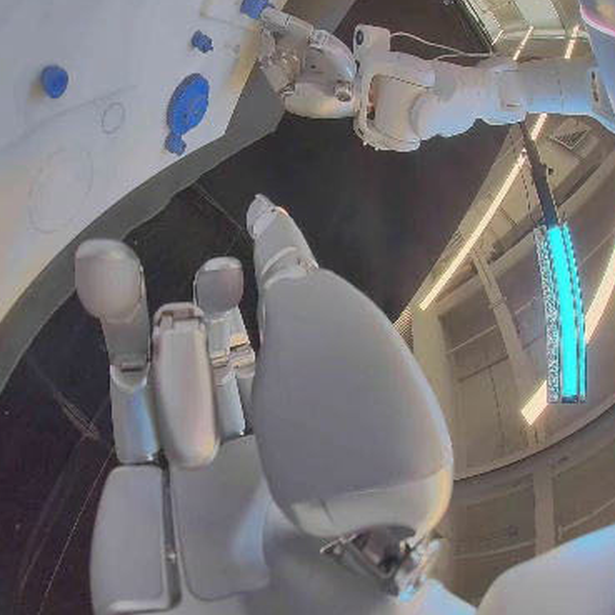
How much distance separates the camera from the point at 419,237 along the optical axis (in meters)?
1.174

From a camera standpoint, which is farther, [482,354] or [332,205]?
[482,354]

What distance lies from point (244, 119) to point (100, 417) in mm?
737

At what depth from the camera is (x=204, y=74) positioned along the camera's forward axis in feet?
0.597

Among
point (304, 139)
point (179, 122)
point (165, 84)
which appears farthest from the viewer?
point (304, 139)

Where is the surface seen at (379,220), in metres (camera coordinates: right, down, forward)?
(0.380, -0.360, 1.120)

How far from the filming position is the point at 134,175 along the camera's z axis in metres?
0.183

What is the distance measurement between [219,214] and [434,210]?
1.108 meters

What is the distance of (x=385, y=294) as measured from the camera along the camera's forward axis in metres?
1.319

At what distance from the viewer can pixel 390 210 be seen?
3.615 ft

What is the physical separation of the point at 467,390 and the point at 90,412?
10.470ft

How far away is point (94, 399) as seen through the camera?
0.439 metres

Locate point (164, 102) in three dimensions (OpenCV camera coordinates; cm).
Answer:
(-13.8, -16.3, 15.6)

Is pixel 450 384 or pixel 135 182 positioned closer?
pixel 135 182

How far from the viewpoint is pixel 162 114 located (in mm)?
166

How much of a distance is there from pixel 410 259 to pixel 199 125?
1233 mm

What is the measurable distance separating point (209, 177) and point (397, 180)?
89.5cm

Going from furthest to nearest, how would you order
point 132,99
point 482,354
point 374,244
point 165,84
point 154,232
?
point 482,354 → point 374,244 → point 154,232 → point 165,84 → point 132,99

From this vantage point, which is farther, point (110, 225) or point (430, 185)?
point (430, 185)

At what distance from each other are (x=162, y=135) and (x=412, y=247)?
1269 mm

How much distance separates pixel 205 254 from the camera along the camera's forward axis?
28.90 inches

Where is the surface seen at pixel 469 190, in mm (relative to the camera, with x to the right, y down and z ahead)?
(966, -534, 1075)

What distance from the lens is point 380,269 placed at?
1242mm
